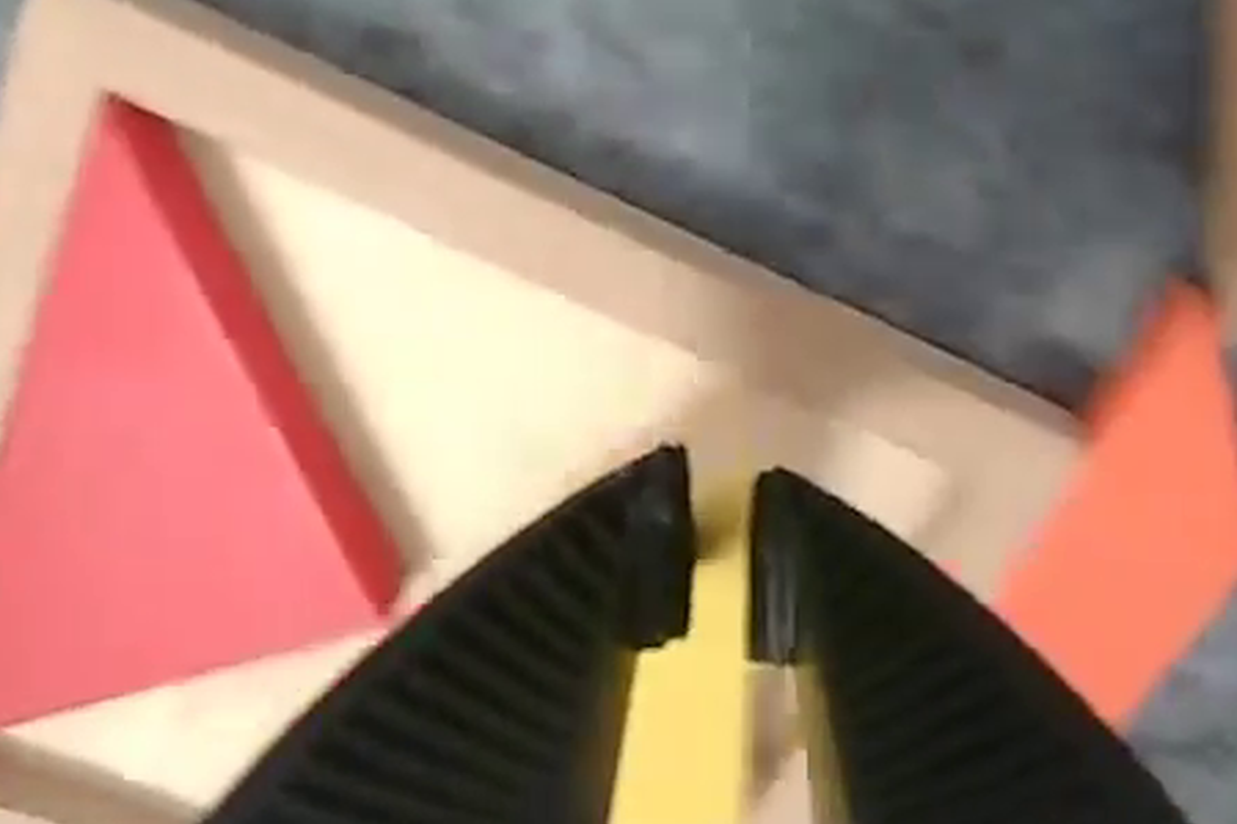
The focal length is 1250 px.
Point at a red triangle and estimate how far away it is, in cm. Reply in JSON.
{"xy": [174, 522], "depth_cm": 15.0}
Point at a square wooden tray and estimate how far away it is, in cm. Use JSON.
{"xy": [635, 334], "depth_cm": 14.3}
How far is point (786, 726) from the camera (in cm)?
16.4
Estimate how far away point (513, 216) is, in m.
0.13
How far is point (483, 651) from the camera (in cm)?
9.6
